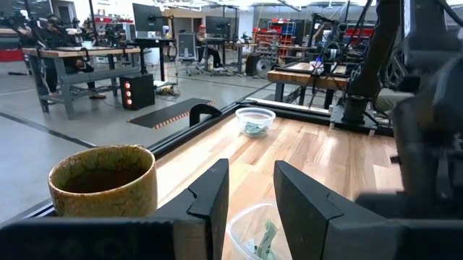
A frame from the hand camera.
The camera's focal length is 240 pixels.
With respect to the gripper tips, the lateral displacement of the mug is 165 mm left.
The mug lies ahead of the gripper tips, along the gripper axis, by 142 mm.
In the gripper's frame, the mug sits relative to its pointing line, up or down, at 93 mm down.
